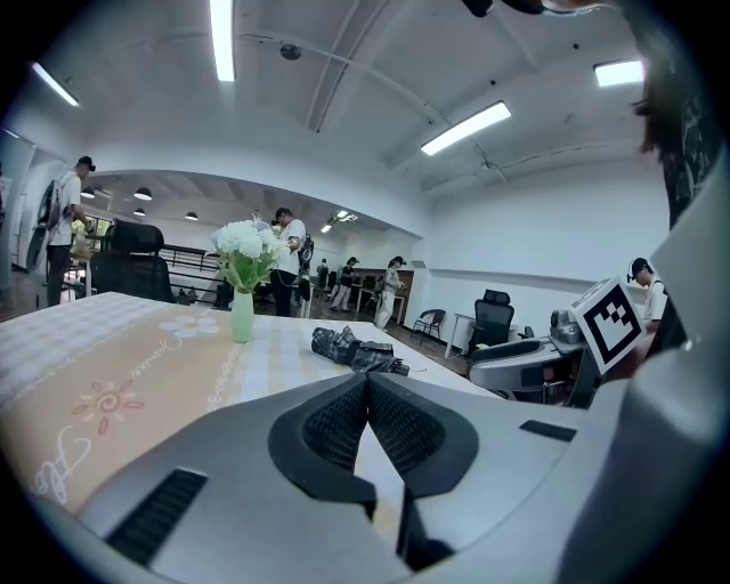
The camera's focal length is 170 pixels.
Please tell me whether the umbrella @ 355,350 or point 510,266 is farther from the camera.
Point 510,266.
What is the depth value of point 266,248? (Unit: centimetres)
Around 33.8 centimetres.
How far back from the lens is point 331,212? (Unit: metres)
Around 5.548 metres.
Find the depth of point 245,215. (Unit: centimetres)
Around 485.2 centimetres.
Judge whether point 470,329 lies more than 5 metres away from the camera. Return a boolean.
False
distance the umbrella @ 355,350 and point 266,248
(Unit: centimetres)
Around 30.3 centimetres.
